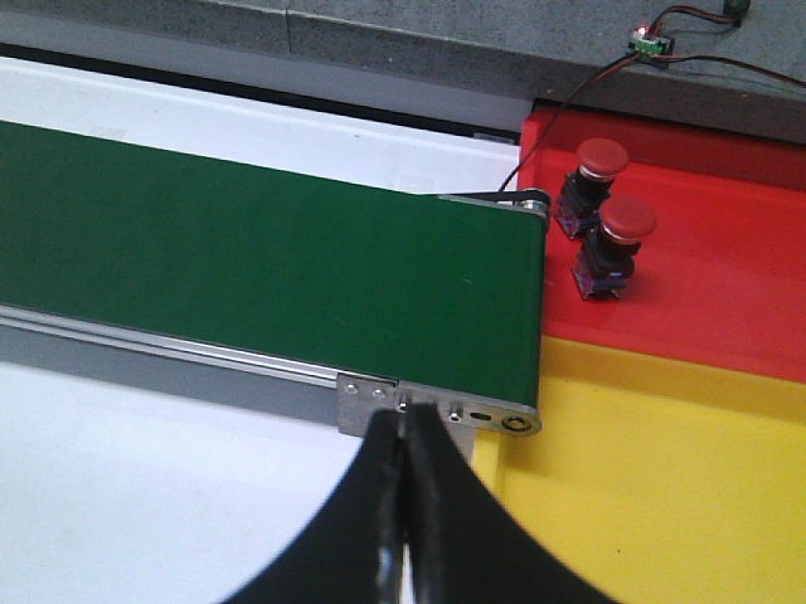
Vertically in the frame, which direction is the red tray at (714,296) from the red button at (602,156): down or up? down
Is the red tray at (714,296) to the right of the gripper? yes
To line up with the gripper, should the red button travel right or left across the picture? left
